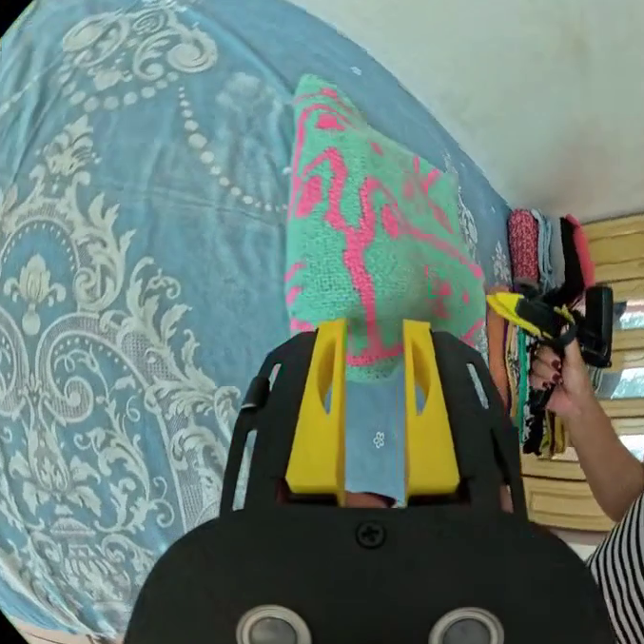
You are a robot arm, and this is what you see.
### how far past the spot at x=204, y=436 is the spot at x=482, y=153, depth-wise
55.3 cm

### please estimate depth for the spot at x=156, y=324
24.1 cm

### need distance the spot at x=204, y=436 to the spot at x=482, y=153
121.2 cm

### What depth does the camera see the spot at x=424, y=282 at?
28.2 cm

